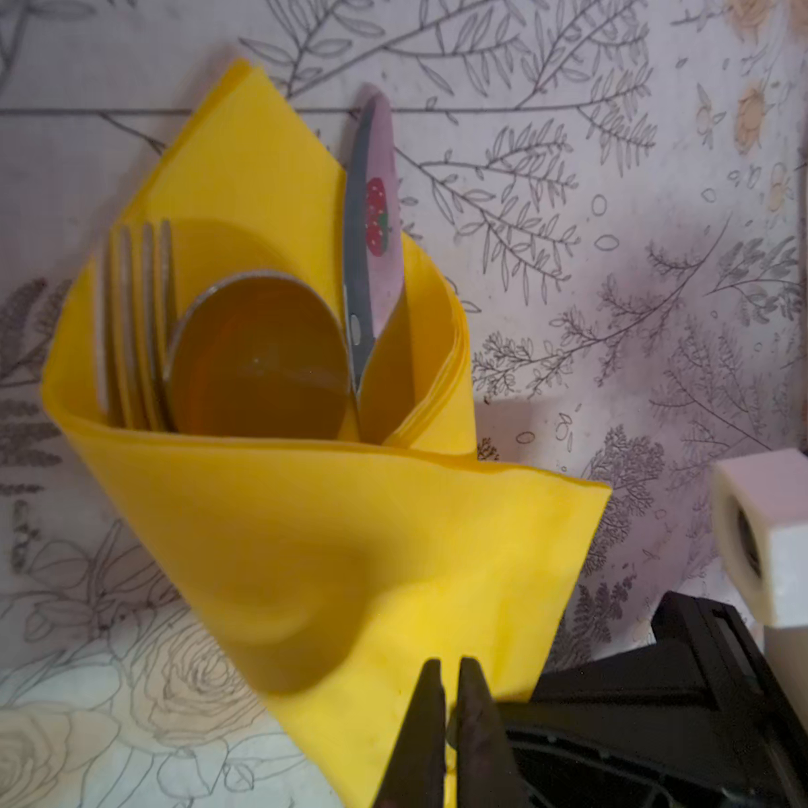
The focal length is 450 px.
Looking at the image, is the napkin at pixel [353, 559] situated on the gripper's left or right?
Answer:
left
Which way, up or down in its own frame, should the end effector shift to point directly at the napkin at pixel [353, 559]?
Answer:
up
